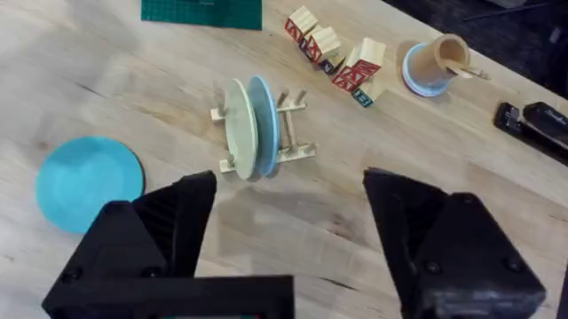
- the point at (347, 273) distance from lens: 43.4 centimeters.
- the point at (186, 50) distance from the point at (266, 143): 19.4 centimeters.
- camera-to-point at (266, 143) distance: 34.5 centimeters.
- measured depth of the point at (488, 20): 168.1 centimeters.
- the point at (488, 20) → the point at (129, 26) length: 184.7 centimeters.
